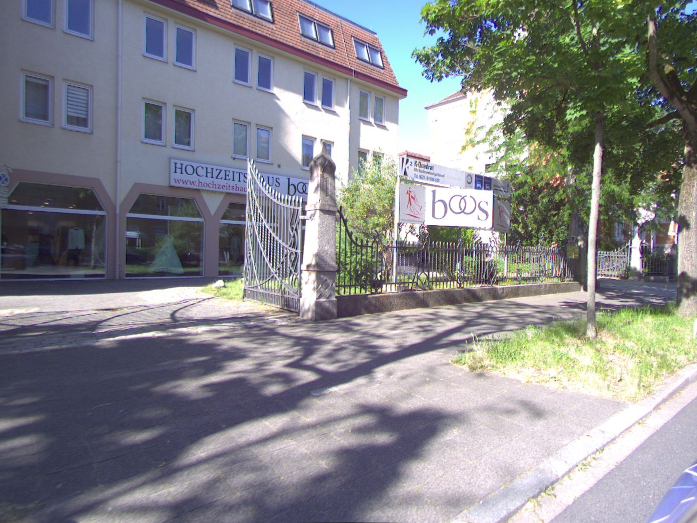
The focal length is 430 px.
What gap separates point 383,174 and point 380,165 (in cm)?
26

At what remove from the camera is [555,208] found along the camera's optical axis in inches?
1025

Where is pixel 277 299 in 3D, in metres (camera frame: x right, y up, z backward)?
(-1.45, -0.74, -8.83)

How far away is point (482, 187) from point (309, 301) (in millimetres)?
8094

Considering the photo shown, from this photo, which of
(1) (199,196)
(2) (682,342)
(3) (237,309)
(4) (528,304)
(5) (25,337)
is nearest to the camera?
(5) (25,337)

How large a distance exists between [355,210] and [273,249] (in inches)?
150

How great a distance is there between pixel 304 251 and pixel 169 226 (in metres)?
19.3

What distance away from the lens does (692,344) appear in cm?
656

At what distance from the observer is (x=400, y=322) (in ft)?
24.9

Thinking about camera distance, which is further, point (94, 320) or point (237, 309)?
point (237, 309)

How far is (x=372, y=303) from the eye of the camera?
8613 mm

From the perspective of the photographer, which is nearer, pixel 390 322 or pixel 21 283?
pixel 390 322

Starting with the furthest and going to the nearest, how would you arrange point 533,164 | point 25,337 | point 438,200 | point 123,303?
point 533,164
point 438,200
point 123,303
point 25,337

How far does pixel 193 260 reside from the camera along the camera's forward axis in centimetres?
2470

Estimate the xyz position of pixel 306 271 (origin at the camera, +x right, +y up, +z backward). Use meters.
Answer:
(-0.75, -0.18, -7.88)

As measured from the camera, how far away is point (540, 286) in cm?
1302

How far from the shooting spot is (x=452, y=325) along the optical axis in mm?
7547

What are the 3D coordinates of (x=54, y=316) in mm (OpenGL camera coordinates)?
(-4917, -882, -7279)

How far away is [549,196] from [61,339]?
2596 centimetres

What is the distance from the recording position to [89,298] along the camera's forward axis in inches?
390

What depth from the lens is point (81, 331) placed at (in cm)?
614

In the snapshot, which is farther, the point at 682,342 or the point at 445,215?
the point at 445,215

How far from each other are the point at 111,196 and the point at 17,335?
10.8 m
